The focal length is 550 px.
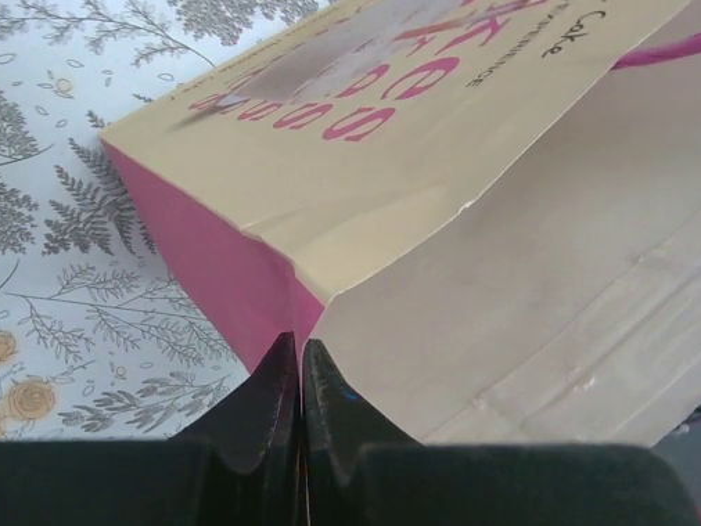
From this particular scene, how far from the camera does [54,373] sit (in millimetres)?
327

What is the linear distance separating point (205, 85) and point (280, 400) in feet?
0.87

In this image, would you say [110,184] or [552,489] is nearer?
[552,489]

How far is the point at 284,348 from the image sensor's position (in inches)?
5.06

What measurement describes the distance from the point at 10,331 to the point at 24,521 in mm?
342

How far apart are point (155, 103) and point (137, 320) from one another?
13.7cm

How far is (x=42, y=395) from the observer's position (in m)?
0.33

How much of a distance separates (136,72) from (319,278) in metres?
0.26

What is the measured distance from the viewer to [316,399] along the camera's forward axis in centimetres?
9.6

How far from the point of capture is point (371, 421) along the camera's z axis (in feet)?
0.28

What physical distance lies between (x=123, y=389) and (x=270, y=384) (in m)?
0.28

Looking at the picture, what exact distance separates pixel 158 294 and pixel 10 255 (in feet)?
0.29

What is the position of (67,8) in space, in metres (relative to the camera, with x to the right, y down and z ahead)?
(-0.160, -0.144, 0.298)

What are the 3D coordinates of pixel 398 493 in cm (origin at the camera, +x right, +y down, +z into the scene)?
(0.3, 1.3, 3.1)

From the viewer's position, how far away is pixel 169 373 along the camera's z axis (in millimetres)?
357

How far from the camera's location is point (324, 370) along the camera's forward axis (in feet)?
0.37

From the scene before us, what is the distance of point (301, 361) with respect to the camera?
0.12 meters

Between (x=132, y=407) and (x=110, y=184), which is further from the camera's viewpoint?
(x=132, y=407)

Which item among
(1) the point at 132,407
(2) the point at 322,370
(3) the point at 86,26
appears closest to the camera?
(2) the point at 322,370

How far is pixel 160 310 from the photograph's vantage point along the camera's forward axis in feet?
1.14

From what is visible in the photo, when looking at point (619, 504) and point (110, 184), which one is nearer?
point (619, 504)

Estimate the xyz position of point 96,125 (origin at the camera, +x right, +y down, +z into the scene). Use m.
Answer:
(-0.151, -0.082, 0.314)

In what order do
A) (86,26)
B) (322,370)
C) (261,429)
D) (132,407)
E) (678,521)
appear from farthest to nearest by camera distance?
(132,407) → (86,26) → (322,370) → (261,429) → (678,521)
